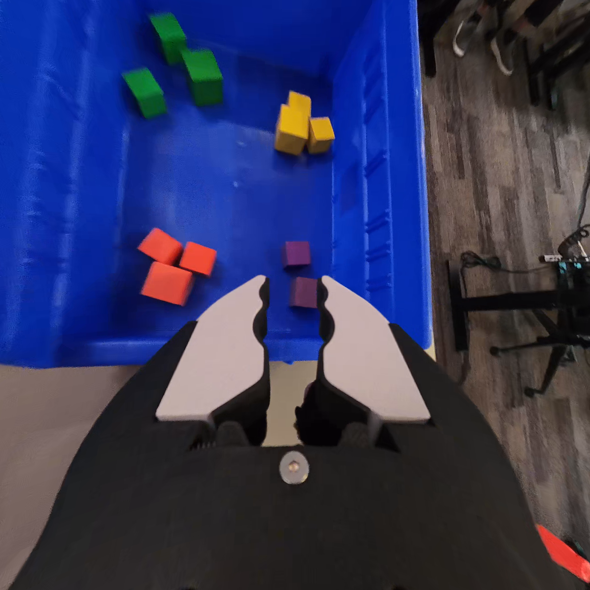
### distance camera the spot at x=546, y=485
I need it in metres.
1.585 m.

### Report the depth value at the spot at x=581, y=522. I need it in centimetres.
Roughly 164.0 cm.

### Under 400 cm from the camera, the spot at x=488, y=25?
Yes.

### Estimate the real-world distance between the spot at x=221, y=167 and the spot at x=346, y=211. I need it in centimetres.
~11.9 cm

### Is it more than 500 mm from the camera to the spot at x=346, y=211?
No.

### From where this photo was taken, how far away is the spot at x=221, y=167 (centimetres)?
It's about 22.1 cm away.

